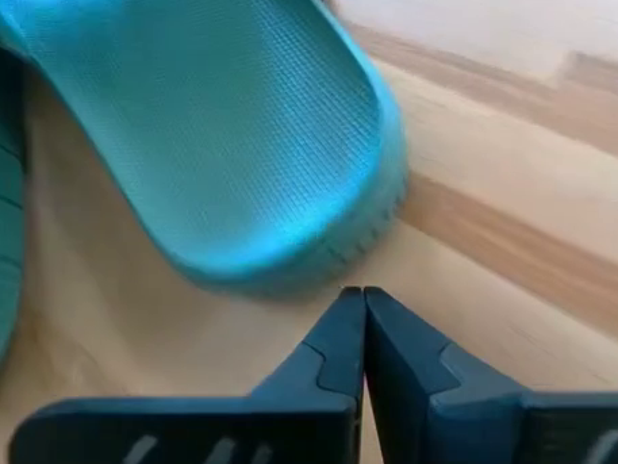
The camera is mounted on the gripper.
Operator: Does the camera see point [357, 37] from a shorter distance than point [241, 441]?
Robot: no
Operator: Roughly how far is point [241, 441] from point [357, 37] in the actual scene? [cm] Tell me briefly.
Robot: Looks like 14.9 centimetres.
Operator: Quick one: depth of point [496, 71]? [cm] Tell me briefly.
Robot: 13.6 centimetres, roughly.
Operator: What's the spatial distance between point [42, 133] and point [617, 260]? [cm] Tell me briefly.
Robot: Around 21.2 centimetres.
